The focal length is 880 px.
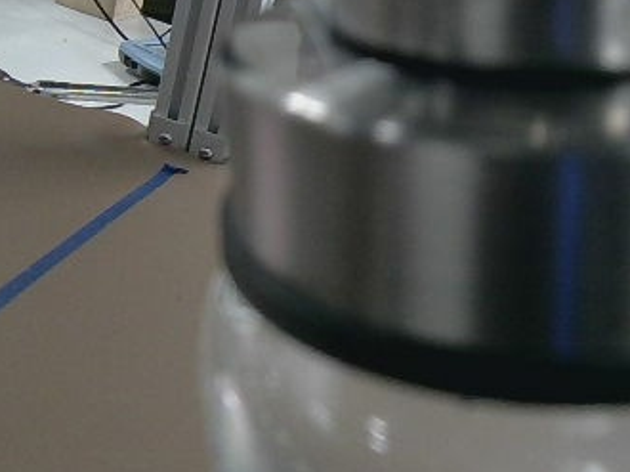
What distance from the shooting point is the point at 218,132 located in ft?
2.188

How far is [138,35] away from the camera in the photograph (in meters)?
1.294

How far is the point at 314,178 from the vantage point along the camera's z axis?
302 mm

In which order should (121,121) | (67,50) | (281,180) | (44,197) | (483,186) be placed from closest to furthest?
(483,186) → (281,180) → (44,197) → (121,121) → (67,50)

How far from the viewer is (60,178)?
0.603 meters

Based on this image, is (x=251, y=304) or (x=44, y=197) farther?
(x=44, y=197)

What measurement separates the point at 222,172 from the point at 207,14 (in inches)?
4.55

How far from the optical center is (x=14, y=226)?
535 mm

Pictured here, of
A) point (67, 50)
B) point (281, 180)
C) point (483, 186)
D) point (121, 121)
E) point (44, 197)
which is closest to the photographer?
point (483, 186)

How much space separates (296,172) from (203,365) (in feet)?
0.597

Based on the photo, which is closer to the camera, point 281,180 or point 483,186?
point 483,186

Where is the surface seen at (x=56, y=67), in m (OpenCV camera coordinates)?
(-0.304, -0.200, 1.083)

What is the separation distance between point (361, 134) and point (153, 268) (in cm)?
27.2

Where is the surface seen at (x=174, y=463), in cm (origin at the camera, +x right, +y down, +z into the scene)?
(-5.9, 9.7, 39.3)

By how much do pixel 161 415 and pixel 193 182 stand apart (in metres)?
0.258

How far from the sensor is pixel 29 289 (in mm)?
482

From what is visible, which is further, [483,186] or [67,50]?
[67,50]

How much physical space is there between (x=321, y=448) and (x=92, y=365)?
181mm

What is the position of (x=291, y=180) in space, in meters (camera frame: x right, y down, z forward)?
(-0.008, -0.019, 0.311)

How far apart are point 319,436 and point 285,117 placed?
11.1cm

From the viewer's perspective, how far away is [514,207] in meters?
0.277

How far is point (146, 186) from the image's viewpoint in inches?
24.51

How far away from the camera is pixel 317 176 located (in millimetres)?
301
